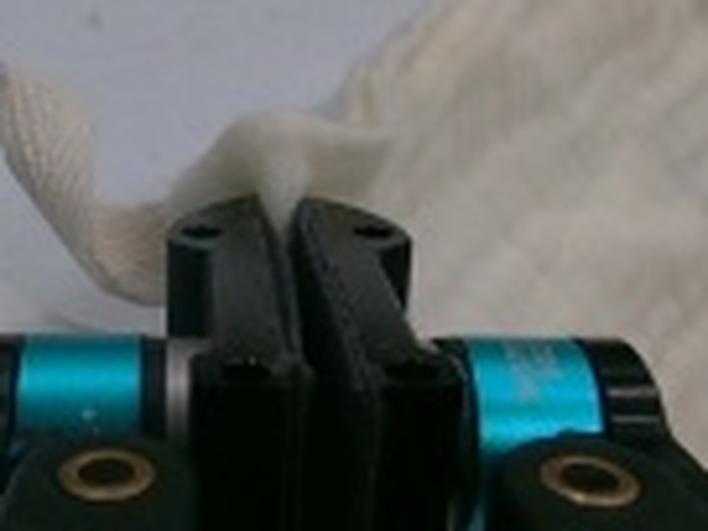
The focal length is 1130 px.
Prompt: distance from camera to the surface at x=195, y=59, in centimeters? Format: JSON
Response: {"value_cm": 19.1}

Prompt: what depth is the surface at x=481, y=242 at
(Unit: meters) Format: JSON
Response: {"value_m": 0.183}

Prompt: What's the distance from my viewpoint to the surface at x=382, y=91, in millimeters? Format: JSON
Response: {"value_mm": 189}

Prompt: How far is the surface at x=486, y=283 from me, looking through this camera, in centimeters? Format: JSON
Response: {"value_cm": 17.9}

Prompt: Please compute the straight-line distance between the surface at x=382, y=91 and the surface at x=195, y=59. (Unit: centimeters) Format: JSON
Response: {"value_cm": 3.2}

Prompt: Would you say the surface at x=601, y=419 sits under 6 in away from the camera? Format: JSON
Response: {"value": true}

